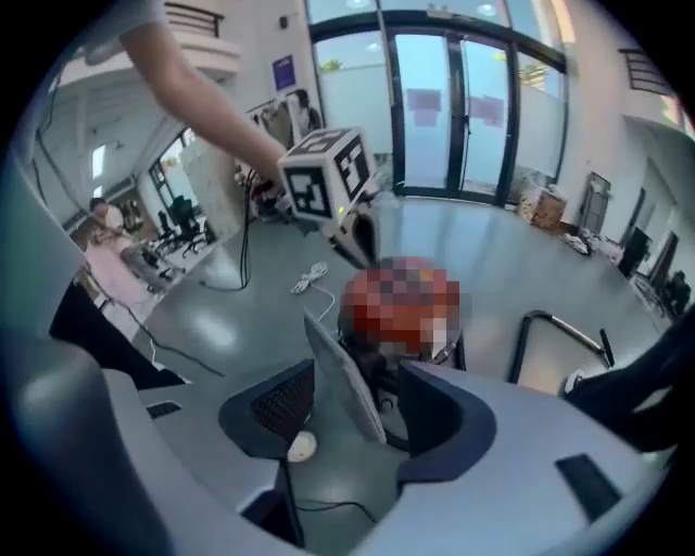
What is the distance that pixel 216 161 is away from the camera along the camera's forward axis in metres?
1.802

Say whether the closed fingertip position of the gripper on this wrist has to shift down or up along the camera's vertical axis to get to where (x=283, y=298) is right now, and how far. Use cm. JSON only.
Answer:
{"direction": "down", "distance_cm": 6.5}

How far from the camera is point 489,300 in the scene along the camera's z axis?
2.633ft

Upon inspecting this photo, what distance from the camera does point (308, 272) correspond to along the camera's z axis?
1.137 metres

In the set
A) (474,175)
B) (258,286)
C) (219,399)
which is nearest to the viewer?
(219,399)

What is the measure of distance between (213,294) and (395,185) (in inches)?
102.87

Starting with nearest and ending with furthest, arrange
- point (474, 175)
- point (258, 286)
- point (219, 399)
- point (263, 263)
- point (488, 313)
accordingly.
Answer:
point (219, 399), point (488, 313), point (258, 286), point (263, 263), point (474, 175)

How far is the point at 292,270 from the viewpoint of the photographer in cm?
116.9

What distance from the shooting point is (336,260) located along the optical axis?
1212 mm

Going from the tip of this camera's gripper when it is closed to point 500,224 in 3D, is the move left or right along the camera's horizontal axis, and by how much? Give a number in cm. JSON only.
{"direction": "right", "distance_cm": 179.9}

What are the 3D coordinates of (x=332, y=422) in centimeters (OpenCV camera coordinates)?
(-7.3, 53.3, 48.9)

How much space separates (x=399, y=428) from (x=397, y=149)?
2.789m

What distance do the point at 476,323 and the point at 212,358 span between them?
1.419 m

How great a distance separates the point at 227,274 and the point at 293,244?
655mm

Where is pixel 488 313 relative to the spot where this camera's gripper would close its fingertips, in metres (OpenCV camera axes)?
(0.754, 0.136, 0.636)

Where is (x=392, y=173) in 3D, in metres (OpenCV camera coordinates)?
(0.597, -1.585, 2.165)

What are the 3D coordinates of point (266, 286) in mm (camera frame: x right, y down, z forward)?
(-602, 50, 1071)

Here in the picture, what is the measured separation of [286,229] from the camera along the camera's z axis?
175.6 centimetres

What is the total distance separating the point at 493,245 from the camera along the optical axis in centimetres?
120.1

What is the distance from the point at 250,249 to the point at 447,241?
6.221 feet

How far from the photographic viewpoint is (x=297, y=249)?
4.584 feet

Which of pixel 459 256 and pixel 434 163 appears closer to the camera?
pixel 459 256

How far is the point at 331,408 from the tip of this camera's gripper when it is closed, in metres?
0.618

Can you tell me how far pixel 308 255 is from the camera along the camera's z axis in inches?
51.06

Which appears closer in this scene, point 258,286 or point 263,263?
point 258,286

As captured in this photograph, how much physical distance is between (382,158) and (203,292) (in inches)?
105.77

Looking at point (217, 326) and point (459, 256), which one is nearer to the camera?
point (217, 326)
